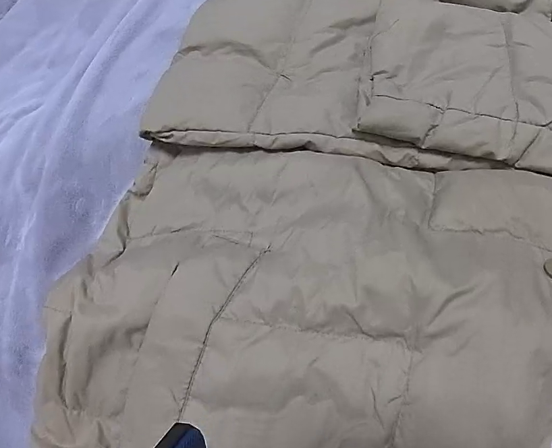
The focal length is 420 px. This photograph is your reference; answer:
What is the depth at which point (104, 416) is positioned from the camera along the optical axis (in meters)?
0.198

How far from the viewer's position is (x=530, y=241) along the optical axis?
0.589ft

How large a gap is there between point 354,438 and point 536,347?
9.1 cm

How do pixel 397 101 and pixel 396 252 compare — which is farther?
pixel 397 101

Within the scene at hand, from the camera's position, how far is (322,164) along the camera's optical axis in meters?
0.230

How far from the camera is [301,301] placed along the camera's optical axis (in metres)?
0.183

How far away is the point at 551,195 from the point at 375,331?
12.7 centimetres

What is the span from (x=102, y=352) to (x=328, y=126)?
178 millimetres

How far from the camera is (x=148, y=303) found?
0.654ft

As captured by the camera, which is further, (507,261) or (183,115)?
(183,115)

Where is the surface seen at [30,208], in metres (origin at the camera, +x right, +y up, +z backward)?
(-0.208, 0.023, -0.307)

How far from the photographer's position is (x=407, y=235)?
7.48 inches

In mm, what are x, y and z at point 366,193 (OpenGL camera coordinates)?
(46, 17, -214)

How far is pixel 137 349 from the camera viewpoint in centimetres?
19.5

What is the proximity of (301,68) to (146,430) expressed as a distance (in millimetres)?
240

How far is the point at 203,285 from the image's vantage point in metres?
0.199

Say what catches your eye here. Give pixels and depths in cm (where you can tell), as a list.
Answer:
- lavender bed cover (1, 184)
- beige quilted puffer jacket (407, 266): 17.7 cm

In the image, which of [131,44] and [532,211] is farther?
[131,44]
